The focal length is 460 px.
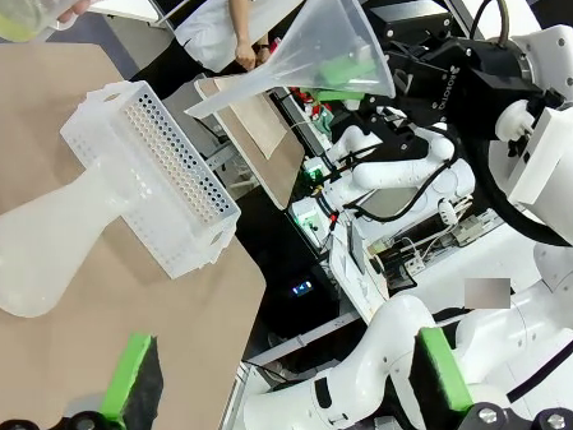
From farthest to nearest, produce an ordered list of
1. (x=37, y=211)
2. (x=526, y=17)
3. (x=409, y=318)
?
(x=526, y=17) → (x=409, y=318) → (x=37, y=211)

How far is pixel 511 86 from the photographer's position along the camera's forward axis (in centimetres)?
31.2

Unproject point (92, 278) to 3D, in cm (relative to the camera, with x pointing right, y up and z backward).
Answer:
(-22.4, -7.4, -49.9)

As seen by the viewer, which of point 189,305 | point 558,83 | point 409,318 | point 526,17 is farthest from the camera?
point 526,17

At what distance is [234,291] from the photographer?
2.594 feet

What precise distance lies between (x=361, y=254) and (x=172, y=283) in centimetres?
190.7

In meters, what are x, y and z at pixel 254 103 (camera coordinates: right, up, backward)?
(-0.161, 0.558, -2.278)

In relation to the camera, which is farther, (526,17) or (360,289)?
(526,17)

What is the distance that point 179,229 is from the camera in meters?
0.604

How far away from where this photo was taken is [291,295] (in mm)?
2885

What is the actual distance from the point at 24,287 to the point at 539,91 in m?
0.463

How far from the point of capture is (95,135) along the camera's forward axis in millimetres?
575

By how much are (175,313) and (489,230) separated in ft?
14.586

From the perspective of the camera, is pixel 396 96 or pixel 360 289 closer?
pixel 396 96

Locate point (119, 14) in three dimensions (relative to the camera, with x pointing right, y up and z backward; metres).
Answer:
(-0.440, 0.526, -1.082)

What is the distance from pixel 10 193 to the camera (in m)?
0.445

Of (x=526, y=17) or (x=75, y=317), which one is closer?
(x=75, y=317)

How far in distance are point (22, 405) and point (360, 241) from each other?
236.1cm

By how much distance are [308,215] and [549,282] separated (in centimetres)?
127.1

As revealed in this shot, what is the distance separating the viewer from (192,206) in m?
0.810

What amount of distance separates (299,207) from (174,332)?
4.520ft

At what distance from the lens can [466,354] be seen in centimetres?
67.5

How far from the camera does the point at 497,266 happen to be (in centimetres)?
390.0
